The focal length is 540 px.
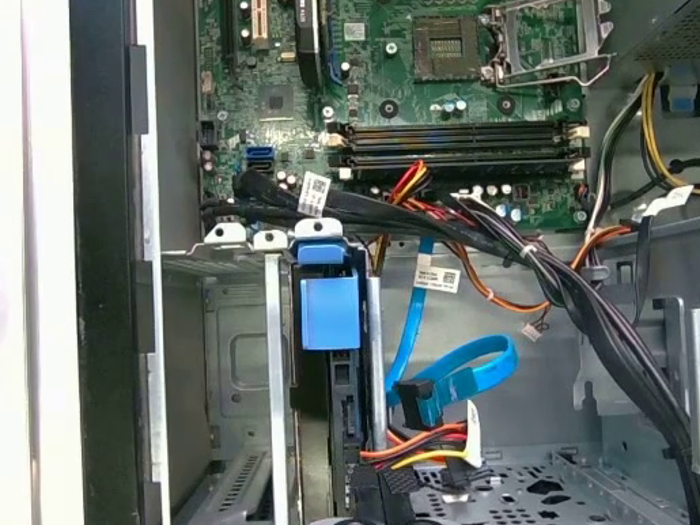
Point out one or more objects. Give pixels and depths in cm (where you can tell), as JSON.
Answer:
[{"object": "cage walls", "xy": [234, 363], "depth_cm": 34.7}, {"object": "blue flat wire", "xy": [464, 367]}]

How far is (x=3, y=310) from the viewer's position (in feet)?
1.153

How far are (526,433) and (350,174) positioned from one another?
20.3 centimetres

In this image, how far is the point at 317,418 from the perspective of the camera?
20.0cm

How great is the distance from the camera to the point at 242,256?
0.235 meters

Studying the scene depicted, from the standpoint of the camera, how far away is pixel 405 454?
196mm

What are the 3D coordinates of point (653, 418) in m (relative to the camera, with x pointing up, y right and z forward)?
(-0.066, 0.129, 0.226)

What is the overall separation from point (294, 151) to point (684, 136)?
0.846ft

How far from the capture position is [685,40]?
29.9 centimetres

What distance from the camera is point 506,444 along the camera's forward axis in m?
0.350

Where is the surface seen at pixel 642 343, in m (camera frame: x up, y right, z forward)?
(-0.038, 0.136, 0.250)

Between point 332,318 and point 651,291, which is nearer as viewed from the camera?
point 332,318

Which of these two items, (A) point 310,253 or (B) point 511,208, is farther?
(B) point 511,208

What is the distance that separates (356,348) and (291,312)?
2.8 cm

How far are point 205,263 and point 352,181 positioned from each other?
12.7 centimetres

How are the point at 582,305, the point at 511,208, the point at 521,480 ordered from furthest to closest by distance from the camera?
the point at 511,208 > the point at 521,480 > the point at 582,305

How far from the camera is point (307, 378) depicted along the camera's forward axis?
0.201 metres

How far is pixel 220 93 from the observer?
0.345 meters
